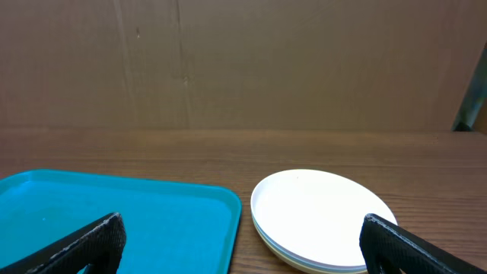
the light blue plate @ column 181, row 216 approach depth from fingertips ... 19.7 cm
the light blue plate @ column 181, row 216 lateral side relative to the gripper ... left
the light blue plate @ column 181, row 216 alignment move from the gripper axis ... 8.6 cm left, 17.7 cm down
